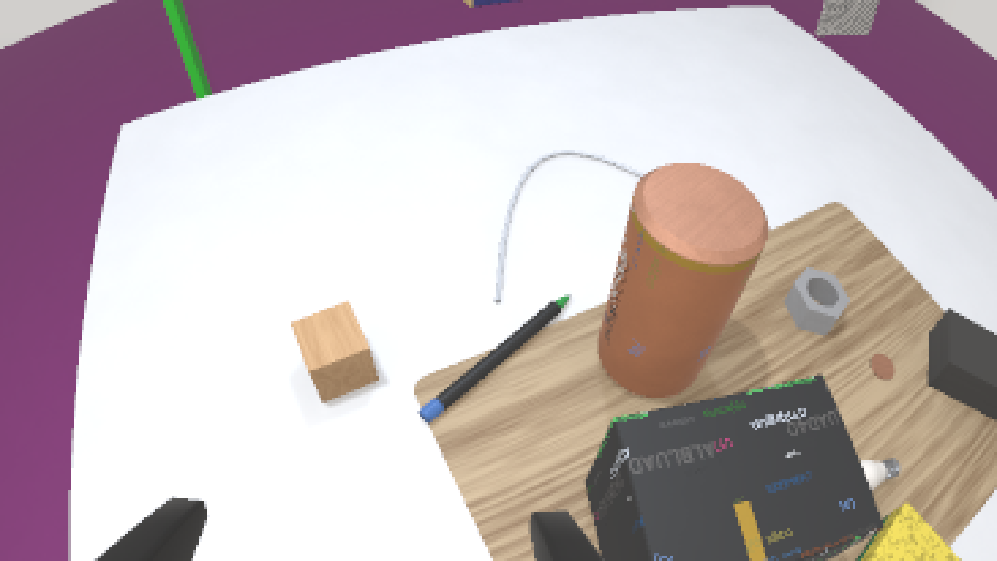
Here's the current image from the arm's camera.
how far do I still have to push forward to be even with the block at pixel (336, 352)
(in inches)

8.2

Looking at the image, is the can situated on the gripper's left or right?

right

So is the nut left of the fingers, or right of them?

right

Gripper fingertips — closer to the pen or the box at pixel (728, 494)?

box

Ignoring left-right and up-down, how far ahead of the fingers along the approach axis is the can in inches?

5.7

Given the gripper's current pointing direction, how far ahead of the fingertips is the nut in inches?

9.5

Is the pointing axis of your fingers within 0.9 inches of the block at pixel (336, 352)?

No.

